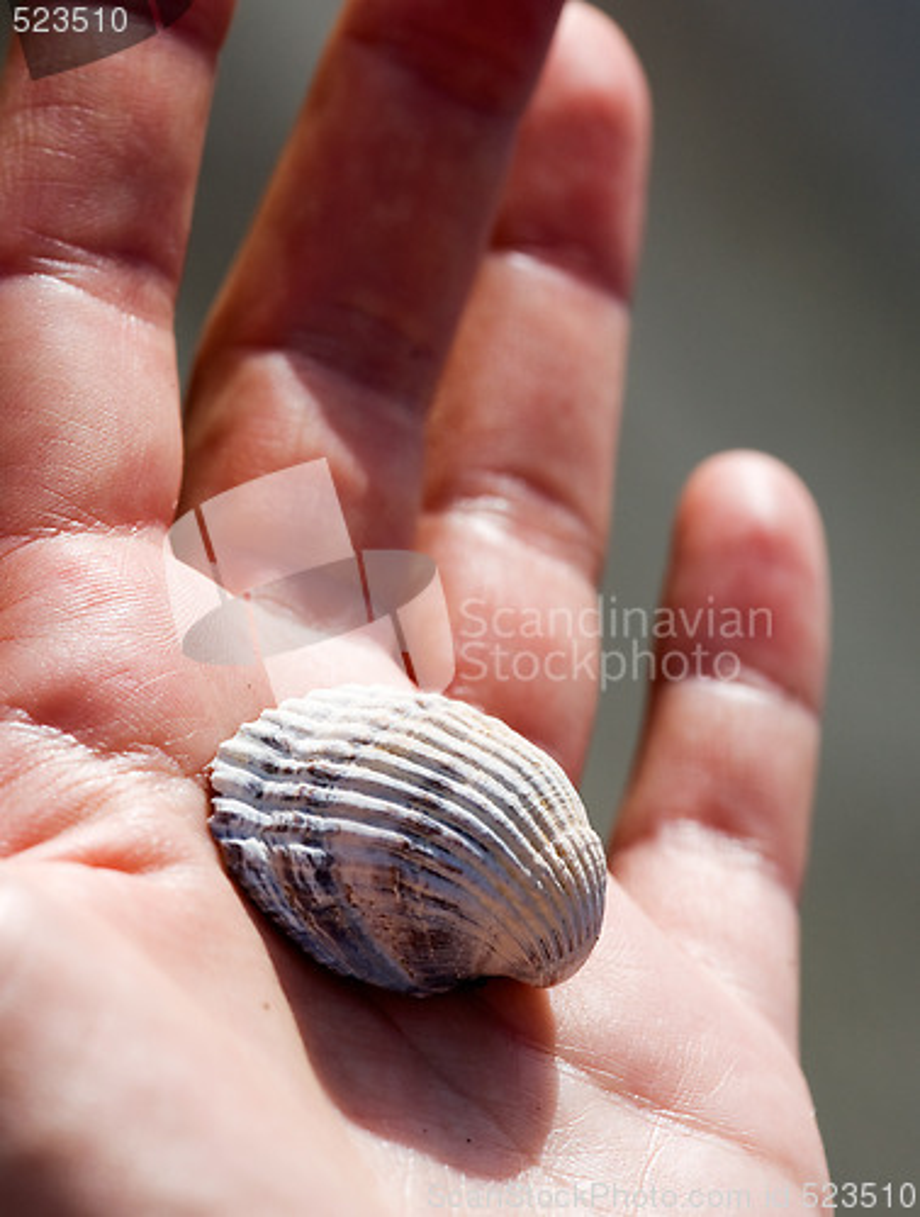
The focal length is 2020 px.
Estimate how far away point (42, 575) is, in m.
0.18
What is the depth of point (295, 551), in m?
0.21
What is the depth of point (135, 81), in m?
0.20
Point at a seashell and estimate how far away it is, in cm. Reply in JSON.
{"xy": [410, 838], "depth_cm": 17.9}
